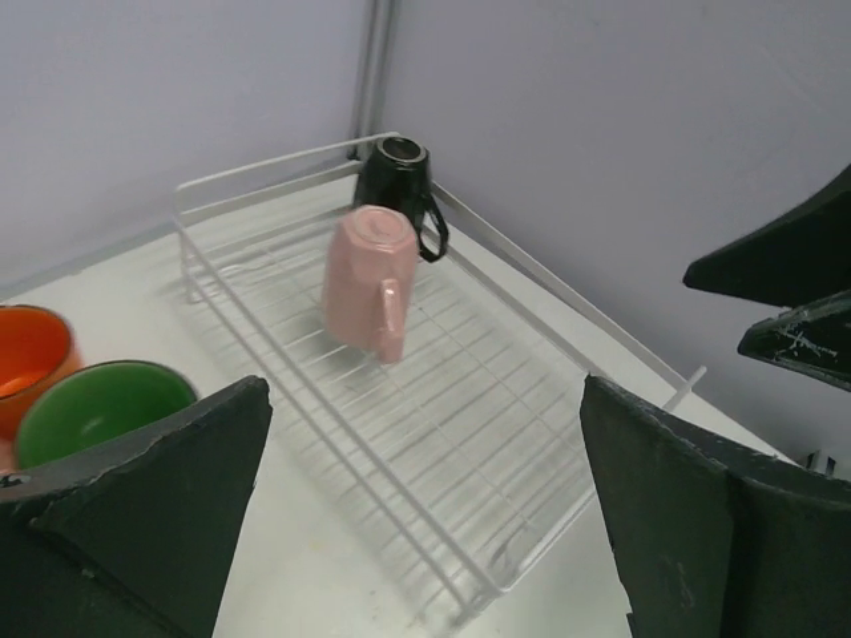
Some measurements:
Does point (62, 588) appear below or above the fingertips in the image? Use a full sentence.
Point (62, 588) appears below the fingertips in the image.
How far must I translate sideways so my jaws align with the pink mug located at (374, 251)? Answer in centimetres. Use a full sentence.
The lateral shift required before the jaws line up with the pink mug located at (374, 251) is 4 centimetres left.
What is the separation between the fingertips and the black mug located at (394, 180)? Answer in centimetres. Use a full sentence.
The black mug located at (394, 180) sits 39 centimetres from the gripper's fingertips.
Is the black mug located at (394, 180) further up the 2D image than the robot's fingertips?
Yes.
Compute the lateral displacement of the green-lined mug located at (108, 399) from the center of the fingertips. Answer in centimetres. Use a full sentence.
The TCP must translate sideways to align with the green-lined mug located at (108, 399), by 22 centimetres left.
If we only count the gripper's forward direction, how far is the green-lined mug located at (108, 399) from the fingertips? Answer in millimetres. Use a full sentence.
The fingertips would come level with the green-lined mug located at (108, 399) after a forward move of 102 millimetres.
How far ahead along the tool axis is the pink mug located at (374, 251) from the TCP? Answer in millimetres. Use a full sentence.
Along where the gripper points, the separation between its tips and the pink mug located at (374, 251) is 226 millimetres.
